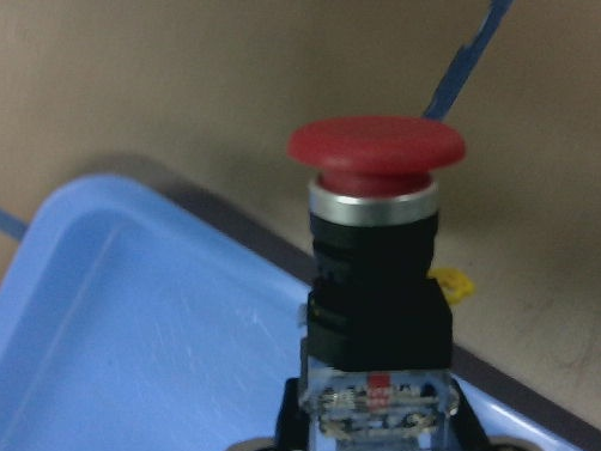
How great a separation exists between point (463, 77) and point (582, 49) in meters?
0.055

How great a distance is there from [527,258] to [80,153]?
0.732 ft

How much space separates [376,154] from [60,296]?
201mm

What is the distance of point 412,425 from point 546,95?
184mm

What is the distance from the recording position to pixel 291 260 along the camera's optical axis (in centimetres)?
27.4

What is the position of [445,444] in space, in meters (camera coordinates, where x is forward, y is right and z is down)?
(0.128, 0.034, 0.051)

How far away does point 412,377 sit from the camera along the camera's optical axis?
5.13 inches

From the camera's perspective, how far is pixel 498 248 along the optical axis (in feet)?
0.870

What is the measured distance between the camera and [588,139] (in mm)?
254

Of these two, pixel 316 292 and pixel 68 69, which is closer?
pixel 316 292

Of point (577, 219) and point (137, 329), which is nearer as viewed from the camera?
point (577, 219)

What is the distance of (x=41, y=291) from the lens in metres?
0.260

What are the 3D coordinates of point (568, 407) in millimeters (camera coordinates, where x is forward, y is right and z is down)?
(275, 134, 92)

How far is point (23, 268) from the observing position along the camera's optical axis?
26.0cm

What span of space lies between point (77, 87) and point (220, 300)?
0.124 m

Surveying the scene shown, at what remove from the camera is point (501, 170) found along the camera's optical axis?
0.259 m

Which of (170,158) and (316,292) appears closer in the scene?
(316,292)

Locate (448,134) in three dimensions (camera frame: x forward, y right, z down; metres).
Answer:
(0.129, 0.035, -0.021)

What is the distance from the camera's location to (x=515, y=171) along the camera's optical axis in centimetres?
25.9

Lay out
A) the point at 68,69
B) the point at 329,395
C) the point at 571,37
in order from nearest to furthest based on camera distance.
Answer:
1. the point at 329,395
2. the point at 571,37
3. the point at 68,69

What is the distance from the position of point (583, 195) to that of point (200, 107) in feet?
0.615

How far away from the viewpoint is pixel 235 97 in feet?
0.868

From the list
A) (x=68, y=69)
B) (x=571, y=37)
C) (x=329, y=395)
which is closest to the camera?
(x=329, y=395)
